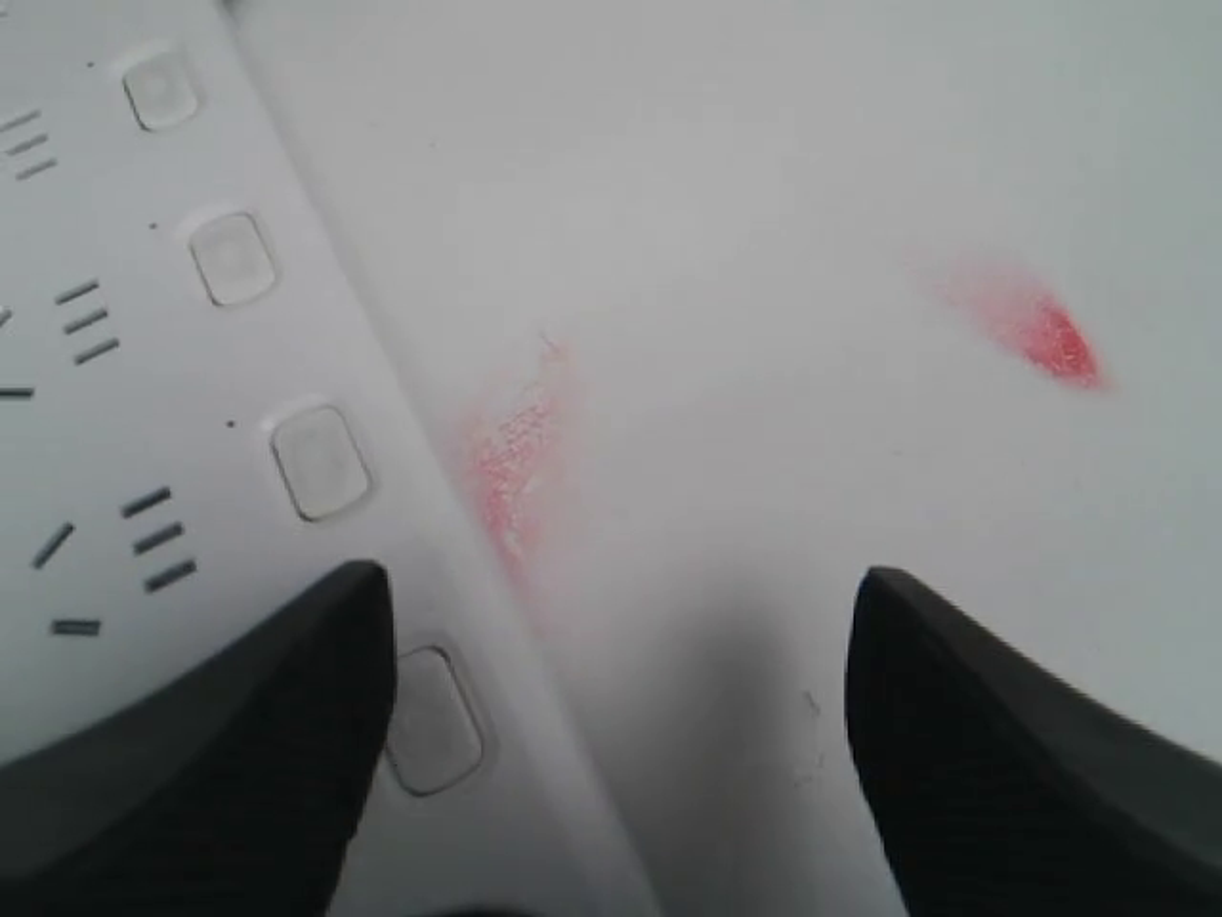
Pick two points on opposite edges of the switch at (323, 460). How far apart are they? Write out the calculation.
Real size ~ 1.2 cm
Opposite edges: (283, 478), (356, 447)
Size in the image = sqrt((356 - 283)**2 + (478 - 447)**2) = 79 px
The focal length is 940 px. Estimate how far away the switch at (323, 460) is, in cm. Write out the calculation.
Depth = focal length * real size / size in the image = 940 * 1.2 / 79 = 14.3 cm
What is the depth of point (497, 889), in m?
0.120
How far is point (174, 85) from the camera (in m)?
0.176
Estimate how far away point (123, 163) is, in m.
0.170
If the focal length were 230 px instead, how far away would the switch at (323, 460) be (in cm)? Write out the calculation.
Depth = focal length * real size / size in the image = 230 * 1.2 / 79 = 3.5 cm
